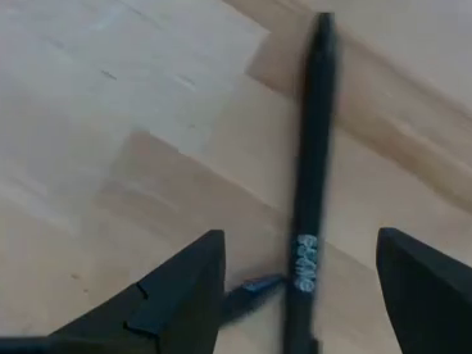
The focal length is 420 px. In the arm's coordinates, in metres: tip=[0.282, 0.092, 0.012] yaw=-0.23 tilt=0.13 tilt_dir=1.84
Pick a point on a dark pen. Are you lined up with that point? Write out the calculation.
Dark pen: pixel (307, 195)
Going straight down, the gripper lands at: (309, 225)
Gap right in the picture ≈ 0.000 m
Gap up in the picture ≈ 0.009 m
Picture right, in the arm's axes = (cos(yaw), sin(yaw)) = (cos(-0.23), sin(-0.23)) = (0.974, -0.228)
Picture up, in the arm's axes = (-sin(yaw), cos(yaw)) = (0.228, 0.974)
Move = gap right × picture right + gap up × picture up = 0.000 × (0.974, -0.228) + 0.009 × (0.228, 0.974) = (0.002, 0.009) m
New position = tip + move = (0.282, 0.092) + (0.002, 0.009) = (0.284, 0.101) m
Distance to move = √(0.002² + 0.009²) = 0.009 m
Lined up (within 0.02 m)? 0.009 < 0.02, so yes
